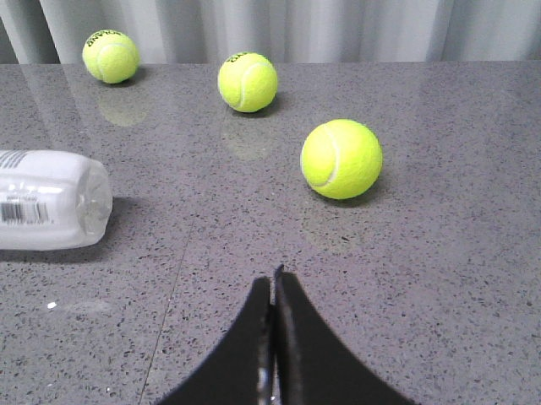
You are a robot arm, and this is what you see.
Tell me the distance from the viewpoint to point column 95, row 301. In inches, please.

About 11.1 in

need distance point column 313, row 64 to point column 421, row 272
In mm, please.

About 392 mm

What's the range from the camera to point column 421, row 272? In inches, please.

About 11.7 in

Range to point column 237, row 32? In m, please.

About 0.597 m

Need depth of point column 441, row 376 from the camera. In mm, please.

About 238 mm

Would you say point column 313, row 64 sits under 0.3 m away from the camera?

No

